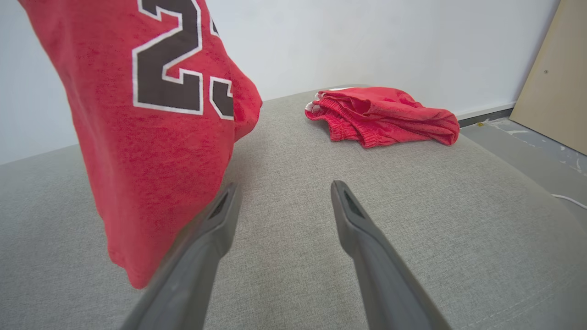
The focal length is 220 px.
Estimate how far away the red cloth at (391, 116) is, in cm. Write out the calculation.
Actual size ≈ 19.0 cm
Edges: (309, 118), (454, 115)
Size in the image = sqrt((454 - 309)^2 + (118 - 115)^2) = 145 px
Depth = focal length * actual size / size in the image = 220 * 19.0 / 145 = 28.8 cm
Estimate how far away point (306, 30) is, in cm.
59.5
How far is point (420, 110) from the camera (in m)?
0.27
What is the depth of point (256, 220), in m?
0.23
